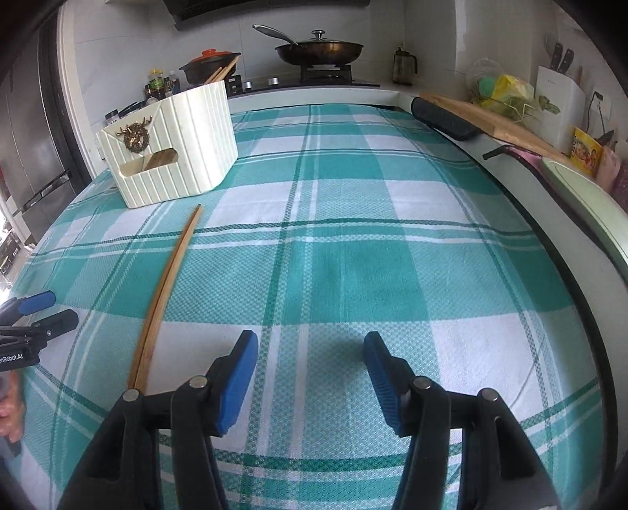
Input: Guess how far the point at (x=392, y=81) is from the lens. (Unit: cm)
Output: 84.7cm
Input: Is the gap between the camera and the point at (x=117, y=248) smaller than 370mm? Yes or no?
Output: yes
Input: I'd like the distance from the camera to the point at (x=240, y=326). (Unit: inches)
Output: 5.5in
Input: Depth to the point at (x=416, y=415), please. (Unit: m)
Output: 0.062m
